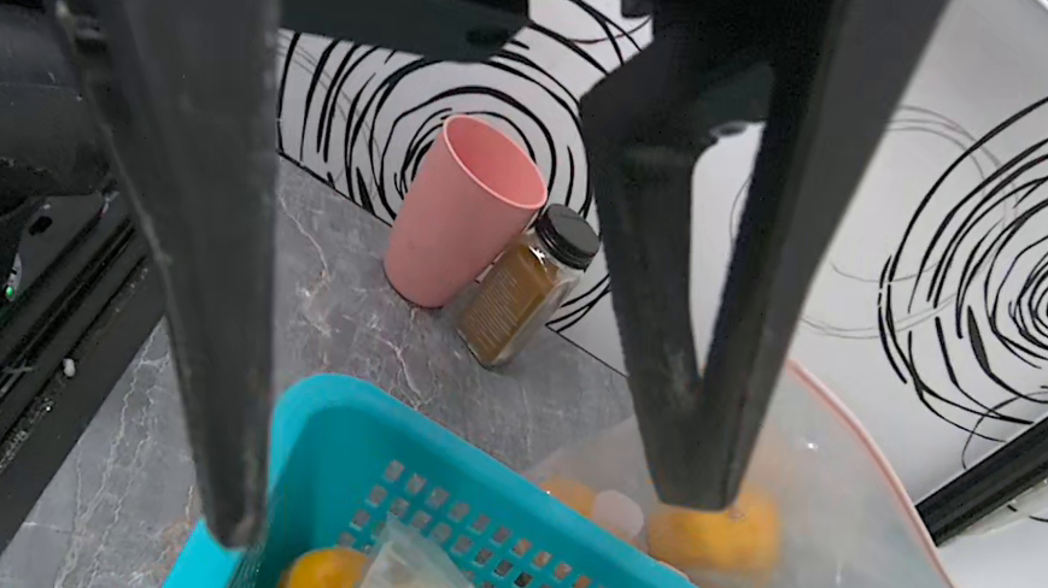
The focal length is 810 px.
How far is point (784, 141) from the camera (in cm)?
10.8
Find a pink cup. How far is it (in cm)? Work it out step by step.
Location: (480, 190)
Opposite edges: (401, 293), (513, 139)
Size in pixels = √((513 - 401)² + (293 - 139)²) = 190 px
Real size ≈ 12.1 cm
Depth = focal length · real size / size in pixels = 810 · 12.1 / 190 = 51.6 cm
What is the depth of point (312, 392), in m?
0.305
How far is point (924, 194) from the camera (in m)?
0.616
